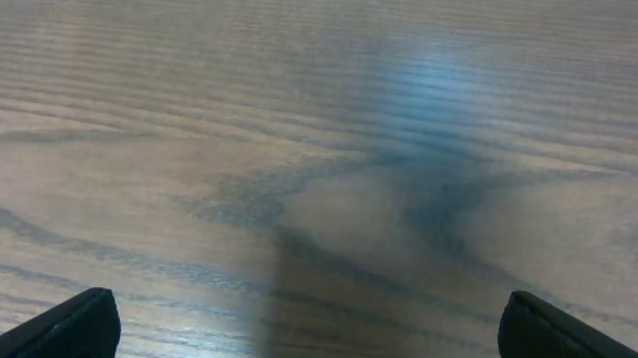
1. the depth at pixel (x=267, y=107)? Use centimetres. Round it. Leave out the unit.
24
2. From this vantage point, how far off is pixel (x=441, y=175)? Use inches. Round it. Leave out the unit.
9
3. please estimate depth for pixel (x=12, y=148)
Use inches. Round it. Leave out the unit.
9
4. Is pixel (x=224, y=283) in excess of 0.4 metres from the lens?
no
